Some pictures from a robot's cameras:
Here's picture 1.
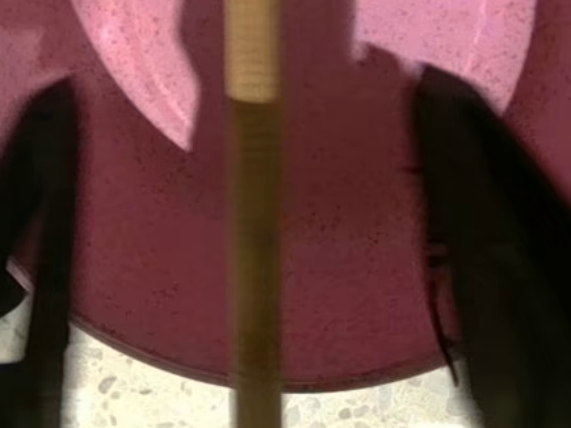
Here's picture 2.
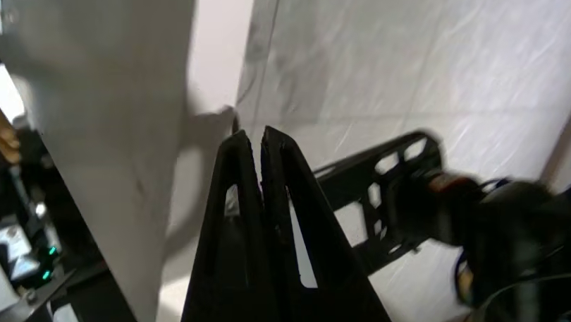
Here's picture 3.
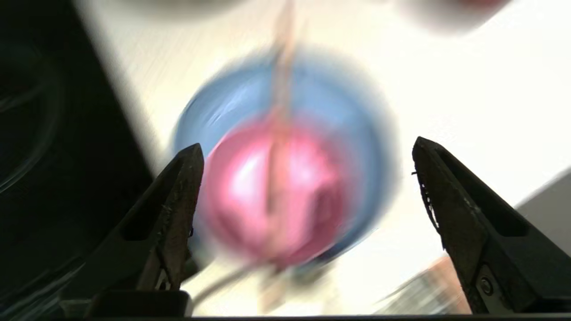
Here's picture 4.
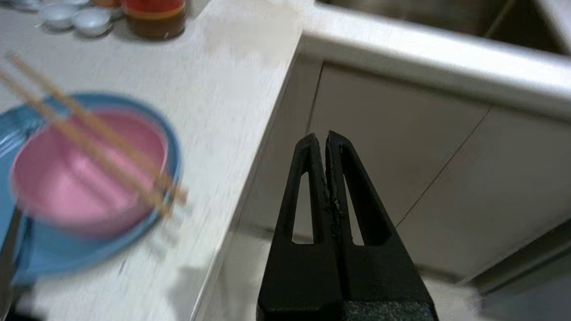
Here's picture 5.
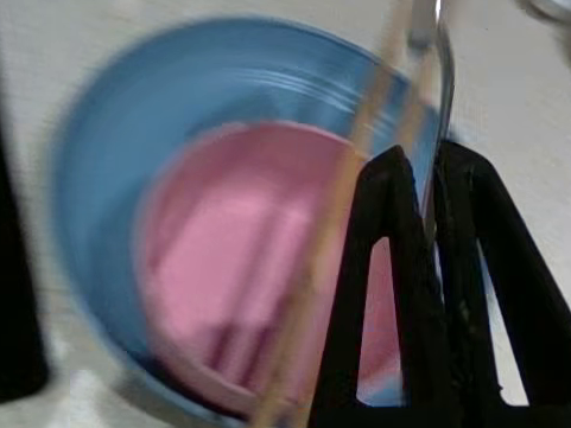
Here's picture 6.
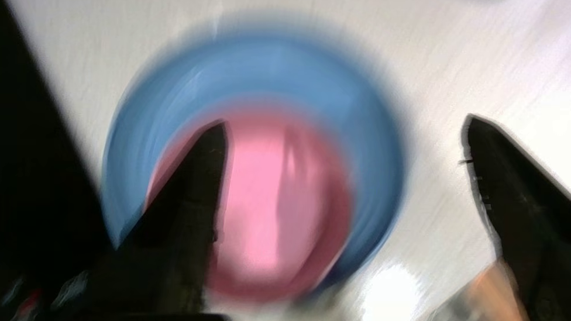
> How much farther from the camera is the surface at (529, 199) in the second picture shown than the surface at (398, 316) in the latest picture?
216 mm
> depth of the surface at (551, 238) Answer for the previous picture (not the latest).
around 352 mm
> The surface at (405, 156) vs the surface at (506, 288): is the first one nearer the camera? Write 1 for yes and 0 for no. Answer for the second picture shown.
0
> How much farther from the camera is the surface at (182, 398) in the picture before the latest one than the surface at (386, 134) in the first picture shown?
118 mm
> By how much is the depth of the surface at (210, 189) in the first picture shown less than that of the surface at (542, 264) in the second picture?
268 mm
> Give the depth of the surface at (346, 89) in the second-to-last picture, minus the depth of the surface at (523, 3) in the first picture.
220 mm
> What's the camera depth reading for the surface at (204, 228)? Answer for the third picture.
around 254 mm
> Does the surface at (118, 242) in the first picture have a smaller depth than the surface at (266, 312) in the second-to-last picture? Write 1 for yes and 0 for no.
1
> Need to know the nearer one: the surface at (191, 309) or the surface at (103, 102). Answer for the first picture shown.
the surface at (191, 309)
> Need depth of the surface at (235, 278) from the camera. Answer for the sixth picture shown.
around 236 mm
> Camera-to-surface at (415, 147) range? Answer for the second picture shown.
around 568 mm
